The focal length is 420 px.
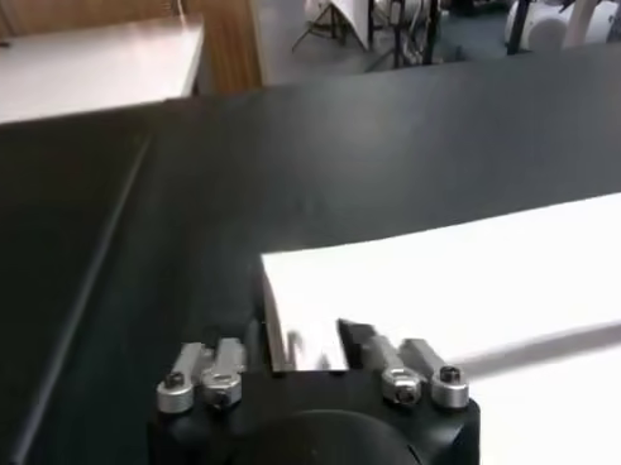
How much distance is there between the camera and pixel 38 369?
28.2 centimetres

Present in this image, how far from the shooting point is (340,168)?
1.453ft

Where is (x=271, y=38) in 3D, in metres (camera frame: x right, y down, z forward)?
(-0.338, -1.656, 3.527)

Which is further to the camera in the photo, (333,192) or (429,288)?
(333,192)

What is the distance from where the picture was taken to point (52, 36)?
3.312 ft

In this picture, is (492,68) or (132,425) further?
(492,68)

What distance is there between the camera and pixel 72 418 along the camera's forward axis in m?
0.254

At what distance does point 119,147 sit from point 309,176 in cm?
26.2

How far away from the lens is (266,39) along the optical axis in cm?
354.0

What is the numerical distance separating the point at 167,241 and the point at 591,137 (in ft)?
1.465

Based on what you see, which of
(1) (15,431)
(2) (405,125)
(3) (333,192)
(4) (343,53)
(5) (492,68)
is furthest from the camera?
(4) (343,53)

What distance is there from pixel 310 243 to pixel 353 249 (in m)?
0.049

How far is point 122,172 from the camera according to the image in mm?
470

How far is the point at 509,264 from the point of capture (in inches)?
12.00

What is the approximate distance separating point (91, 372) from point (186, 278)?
3.86 inches

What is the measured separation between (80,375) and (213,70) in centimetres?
103.6

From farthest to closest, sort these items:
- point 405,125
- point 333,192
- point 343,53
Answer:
1. point 343,53
2. point 405,125
3. point 333,192

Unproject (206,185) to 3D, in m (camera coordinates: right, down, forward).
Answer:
(-0.111, -0.051, 0.439)

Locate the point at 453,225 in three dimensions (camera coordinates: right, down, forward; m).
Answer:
(0.122, -0.006, 0.365)

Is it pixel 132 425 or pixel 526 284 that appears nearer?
pixel 132 425

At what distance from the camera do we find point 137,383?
0.887 ft

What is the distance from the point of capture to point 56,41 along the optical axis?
0.964m

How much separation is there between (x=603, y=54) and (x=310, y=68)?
8.258 feet
